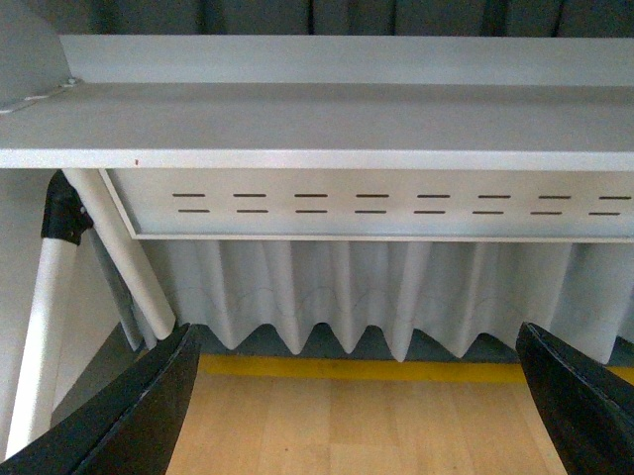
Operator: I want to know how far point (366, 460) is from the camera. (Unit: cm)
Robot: 65 centimetres
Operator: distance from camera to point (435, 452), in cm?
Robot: 66 centimetres
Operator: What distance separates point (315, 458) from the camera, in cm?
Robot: 65 centimetres
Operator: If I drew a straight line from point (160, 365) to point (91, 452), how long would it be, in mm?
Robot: 22 millimetres
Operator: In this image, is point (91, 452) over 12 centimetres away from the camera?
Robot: Nope
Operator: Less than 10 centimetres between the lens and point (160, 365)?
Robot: Yep
